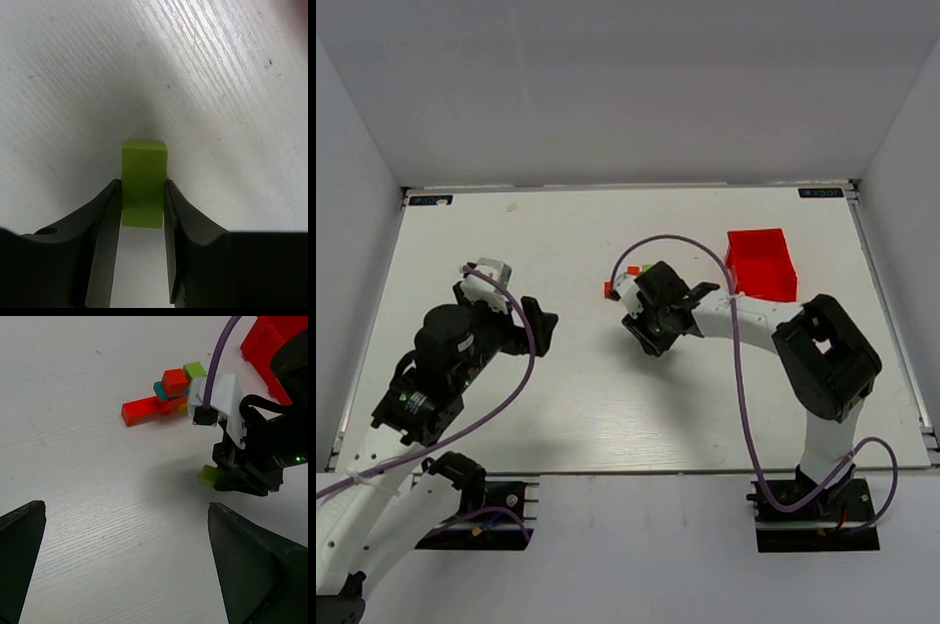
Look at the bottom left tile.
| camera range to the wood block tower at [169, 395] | 409 mm |
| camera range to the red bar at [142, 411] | 436 mm |
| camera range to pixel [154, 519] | 397 mm |
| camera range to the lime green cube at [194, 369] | 407 mm |
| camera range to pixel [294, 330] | 574 mm |
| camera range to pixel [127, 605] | 344 mm |
